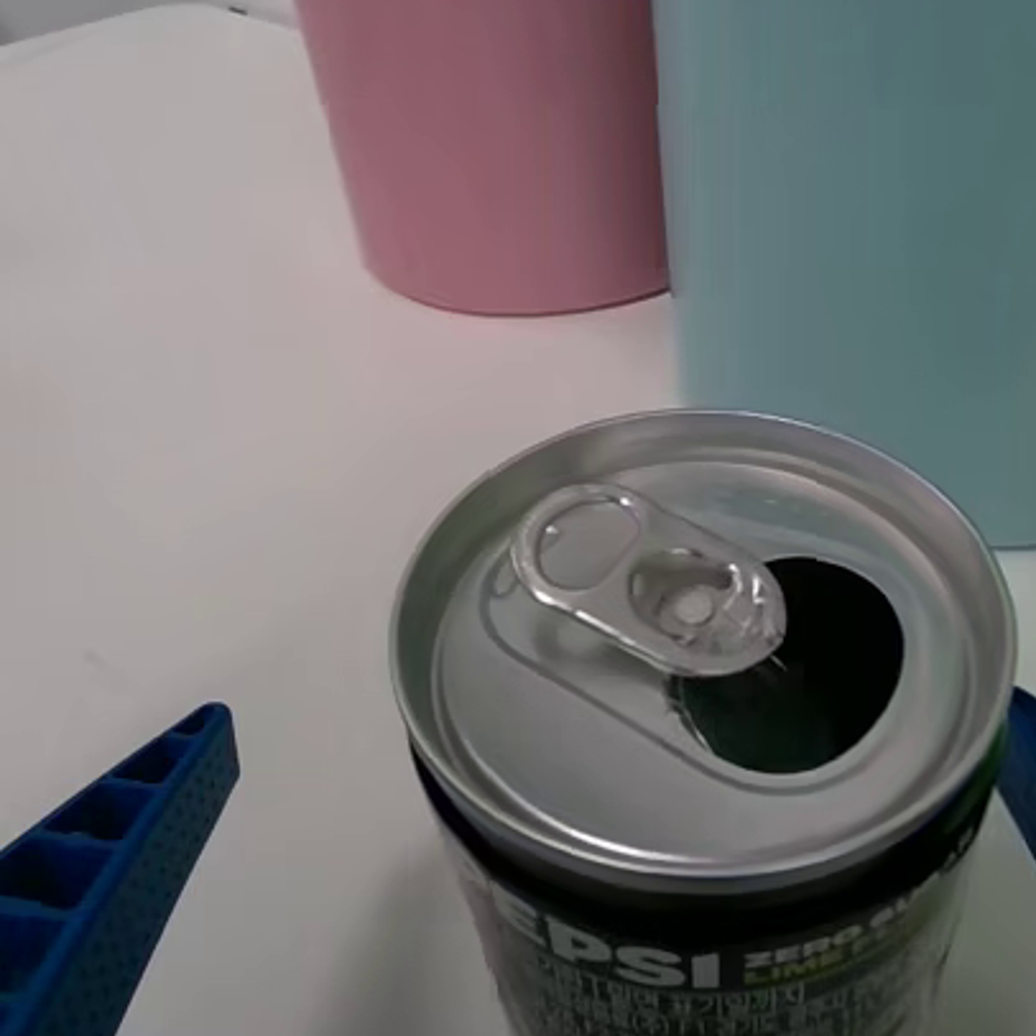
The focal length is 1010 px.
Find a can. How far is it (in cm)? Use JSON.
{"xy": [713, 784], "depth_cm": 7.4}
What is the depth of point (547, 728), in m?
0.08
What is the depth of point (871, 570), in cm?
9.0
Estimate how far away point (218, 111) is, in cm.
53.8
